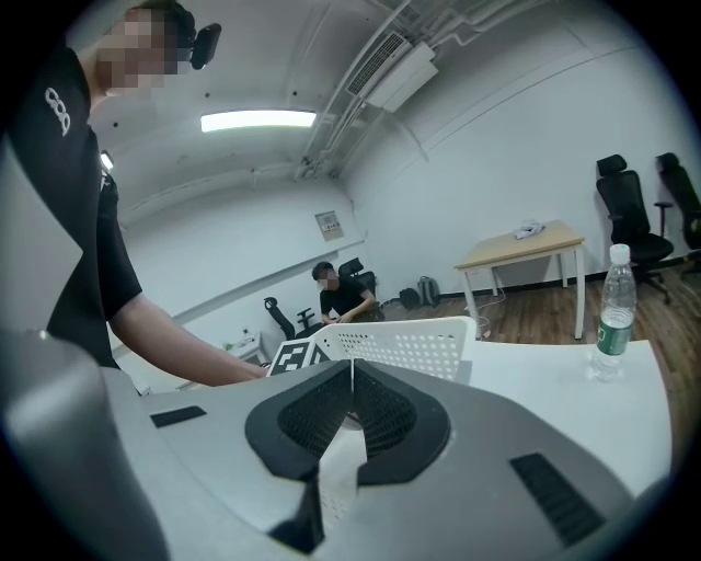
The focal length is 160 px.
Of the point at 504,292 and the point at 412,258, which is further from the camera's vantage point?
the point at 412,258

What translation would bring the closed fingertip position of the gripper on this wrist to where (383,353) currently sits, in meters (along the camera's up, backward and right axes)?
(-0.098, -0.220, 0.069)

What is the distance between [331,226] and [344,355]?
2937 mm

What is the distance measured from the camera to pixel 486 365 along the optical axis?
317mm

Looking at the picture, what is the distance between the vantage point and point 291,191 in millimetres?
2721

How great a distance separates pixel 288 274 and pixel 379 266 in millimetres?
1804

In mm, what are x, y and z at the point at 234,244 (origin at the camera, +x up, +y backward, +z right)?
(543, -2185, -1810)

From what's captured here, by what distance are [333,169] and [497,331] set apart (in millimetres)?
3761

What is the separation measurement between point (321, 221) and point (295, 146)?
1.400 m

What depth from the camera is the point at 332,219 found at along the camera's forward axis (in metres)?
3.081

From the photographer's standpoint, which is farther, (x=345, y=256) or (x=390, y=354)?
(x=345, y=256)

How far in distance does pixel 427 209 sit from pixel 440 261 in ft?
2.620

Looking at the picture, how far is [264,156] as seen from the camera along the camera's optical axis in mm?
2092

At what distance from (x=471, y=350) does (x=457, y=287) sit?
261.2 cm

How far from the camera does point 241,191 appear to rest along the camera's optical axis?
2.259m

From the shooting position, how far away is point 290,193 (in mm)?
2704

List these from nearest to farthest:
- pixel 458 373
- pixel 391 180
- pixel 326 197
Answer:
pixel 458 373
pixel 391 180
pixel 326 197

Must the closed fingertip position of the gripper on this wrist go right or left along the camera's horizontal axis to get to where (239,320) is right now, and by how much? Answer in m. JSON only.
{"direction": "left", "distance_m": 1.695}

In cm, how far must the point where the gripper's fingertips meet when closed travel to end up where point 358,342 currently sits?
28.2

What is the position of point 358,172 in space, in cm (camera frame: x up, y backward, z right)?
(205.9, -283.8, 9.2)

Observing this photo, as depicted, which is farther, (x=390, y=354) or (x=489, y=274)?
(x=489, y=274)

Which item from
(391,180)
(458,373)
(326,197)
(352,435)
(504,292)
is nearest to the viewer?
(458,373)

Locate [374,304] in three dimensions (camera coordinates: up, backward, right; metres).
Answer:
(-0.218, -1.517, 0.187)

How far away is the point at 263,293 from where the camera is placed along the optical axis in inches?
93.63

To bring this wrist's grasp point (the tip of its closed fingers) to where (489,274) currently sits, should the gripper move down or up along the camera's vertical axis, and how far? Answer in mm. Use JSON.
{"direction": "up", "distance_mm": 135}

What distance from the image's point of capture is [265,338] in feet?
7.556

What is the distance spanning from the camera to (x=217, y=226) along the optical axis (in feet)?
6.734
